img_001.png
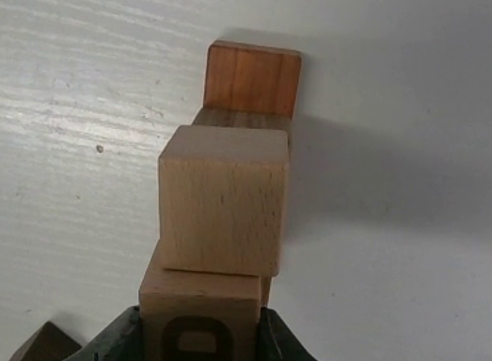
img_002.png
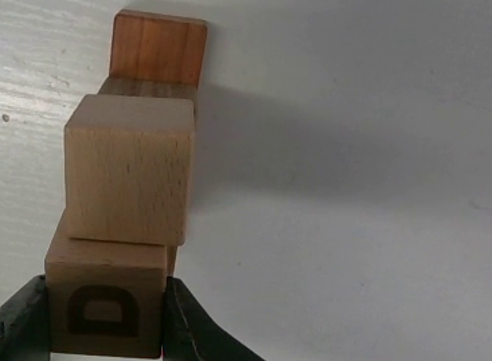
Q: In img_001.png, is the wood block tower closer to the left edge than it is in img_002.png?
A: no
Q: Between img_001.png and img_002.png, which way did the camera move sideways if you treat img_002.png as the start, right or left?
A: left
